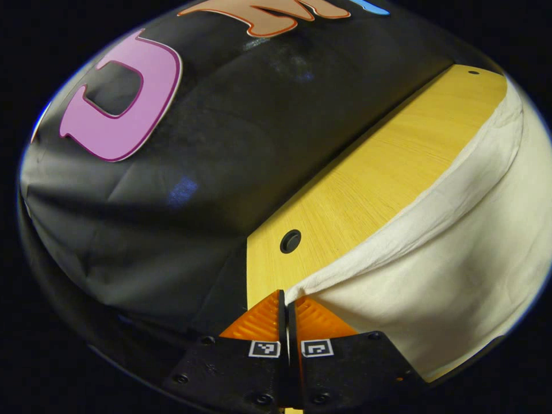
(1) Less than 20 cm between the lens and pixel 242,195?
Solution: No
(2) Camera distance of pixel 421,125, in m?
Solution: 0.272
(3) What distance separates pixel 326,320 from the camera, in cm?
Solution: 8.2
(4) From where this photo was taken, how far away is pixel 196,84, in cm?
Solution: 23.9
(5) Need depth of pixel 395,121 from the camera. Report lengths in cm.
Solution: 34.1
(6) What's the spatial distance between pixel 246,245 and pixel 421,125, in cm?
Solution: 57.9
